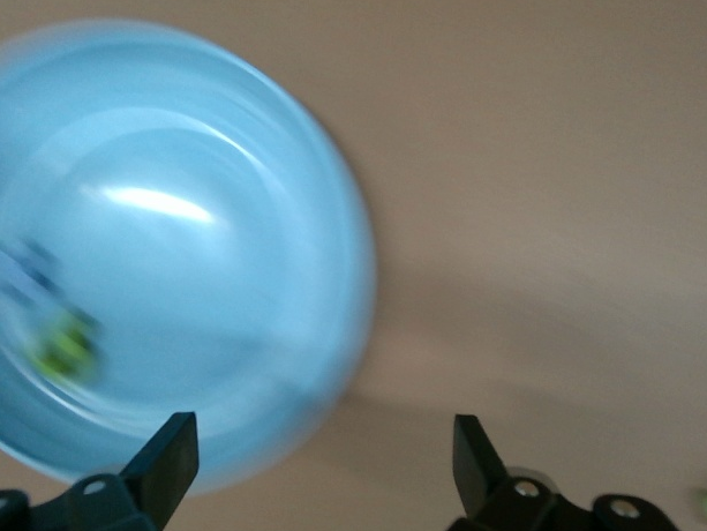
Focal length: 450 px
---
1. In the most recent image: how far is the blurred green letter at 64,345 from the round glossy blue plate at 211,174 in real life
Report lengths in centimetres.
10.6 cm
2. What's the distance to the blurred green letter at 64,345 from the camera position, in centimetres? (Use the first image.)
20.8 cm
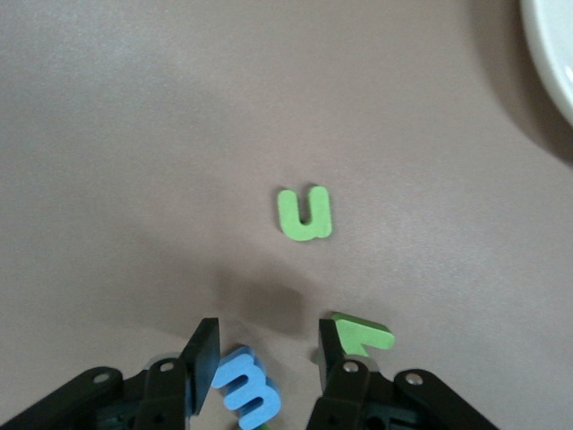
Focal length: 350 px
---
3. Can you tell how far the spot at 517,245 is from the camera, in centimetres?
17.3 cm
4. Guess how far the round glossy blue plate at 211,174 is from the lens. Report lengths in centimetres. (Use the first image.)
20.9 cm
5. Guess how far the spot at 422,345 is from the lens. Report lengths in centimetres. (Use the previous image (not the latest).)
22.1 cm
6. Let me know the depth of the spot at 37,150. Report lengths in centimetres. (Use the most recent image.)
15.2 cm
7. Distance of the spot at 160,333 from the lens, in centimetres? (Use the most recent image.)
16.5 cm
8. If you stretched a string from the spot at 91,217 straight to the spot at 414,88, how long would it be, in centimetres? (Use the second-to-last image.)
16.5 cm
